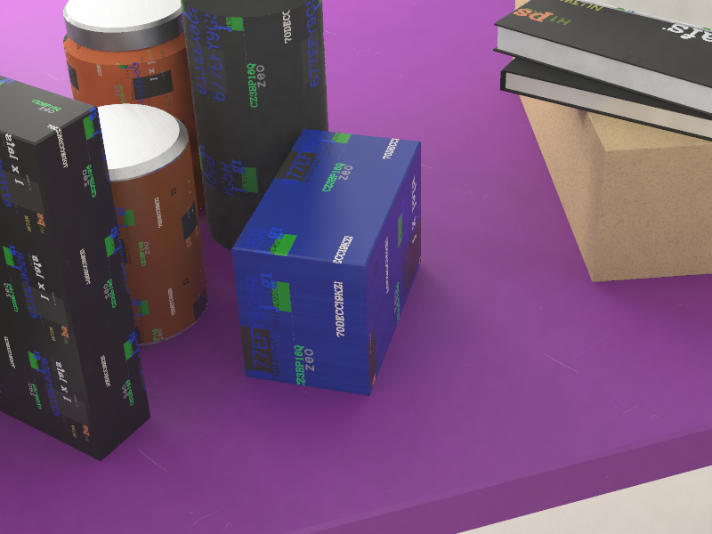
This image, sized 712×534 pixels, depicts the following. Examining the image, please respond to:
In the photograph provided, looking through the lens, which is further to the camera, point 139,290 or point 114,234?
point 139,290

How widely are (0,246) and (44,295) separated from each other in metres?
0.028

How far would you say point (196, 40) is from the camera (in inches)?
25.95

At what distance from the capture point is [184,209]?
2.068 feet

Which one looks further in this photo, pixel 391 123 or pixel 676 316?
pixel 391 123

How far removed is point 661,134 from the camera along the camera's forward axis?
2.148 feet

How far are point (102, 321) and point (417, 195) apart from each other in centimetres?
20.0

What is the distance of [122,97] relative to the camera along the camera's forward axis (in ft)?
2.277

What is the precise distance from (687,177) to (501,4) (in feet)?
1.256

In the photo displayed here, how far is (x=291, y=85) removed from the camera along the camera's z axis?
667 millimetres

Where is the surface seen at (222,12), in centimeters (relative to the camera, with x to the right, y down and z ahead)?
(-6.8, -13.0, 63.8)

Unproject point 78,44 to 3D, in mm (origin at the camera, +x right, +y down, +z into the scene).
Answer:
(-155, -124, 693)

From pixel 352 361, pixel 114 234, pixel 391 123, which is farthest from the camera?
pixel 391 123

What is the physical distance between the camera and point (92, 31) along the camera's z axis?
0.677m

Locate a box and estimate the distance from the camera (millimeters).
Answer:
(329, 261), 580 millimeters

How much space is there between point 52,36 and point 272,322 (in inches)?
18.33

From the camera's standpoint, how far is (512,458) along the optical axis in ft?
1.918

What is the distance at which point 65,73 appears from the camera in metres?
0.924
